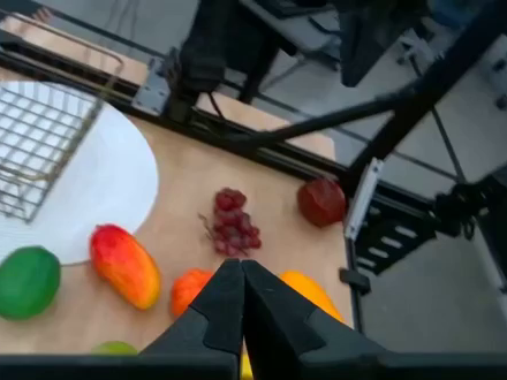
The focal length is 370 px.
Q: If the image is turned a quarter turn clockwise, does the pebbled green lime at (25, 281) end up higher or lower than the dark red apple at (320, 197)?
1: lower
2: higher
A: 2
Q: Trimming the picture strip by strip from its top, does the dark red apple survive longer than the pebbled green lime?
1: no
2: yes
A: 1
Q: Drag the pebbled green lime horizontally toward the nearest side edge of the frame. Which of its sides is at the back, right or left?
1: left
2: right
A: 2
Q: Compared with the dark red apple, does the pebbled green lime need the focus ring turned more toward minimum focus?
1: no
2: yes
A: 2
